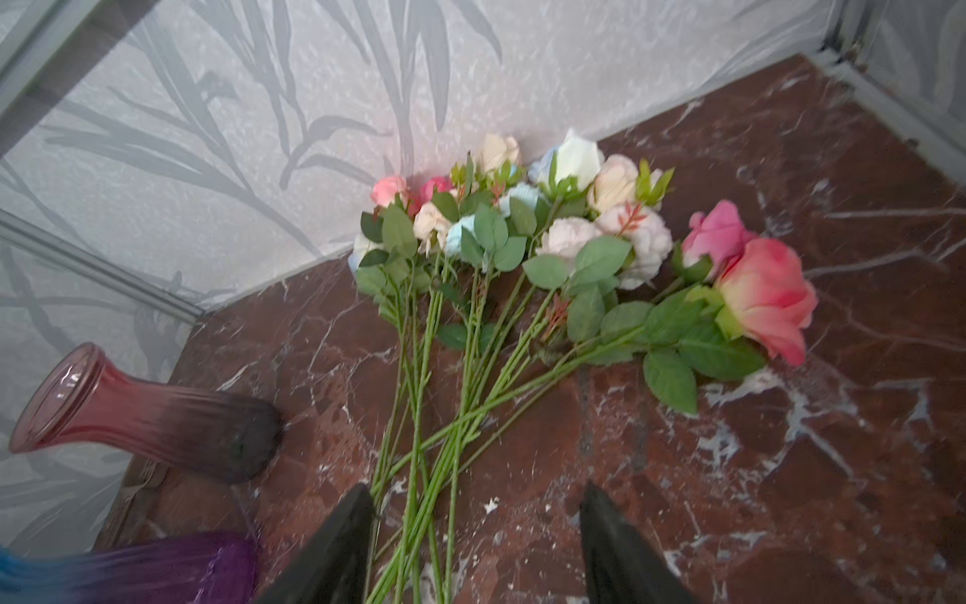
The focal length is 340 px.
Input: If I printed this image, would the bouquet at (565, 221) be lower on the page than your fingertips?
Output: No.
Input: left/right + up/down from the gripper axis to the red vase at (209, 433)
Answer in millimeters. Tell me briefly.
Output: Go 306 millimeters left and 221 millimeters down.
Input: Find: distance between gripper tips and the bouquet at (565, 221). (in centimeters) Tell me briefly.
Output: The bouquet at (565, 221) lies roughly 29.4 centimeters from the fingertips.
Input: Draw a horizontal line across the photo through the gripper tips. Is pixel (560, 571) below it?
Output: Yes.
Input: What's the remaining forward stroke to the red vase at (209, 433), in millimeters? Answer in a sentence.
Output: The fingertips would draw even with the red vase at (209, 433) after a forward move of 237 millimeters.
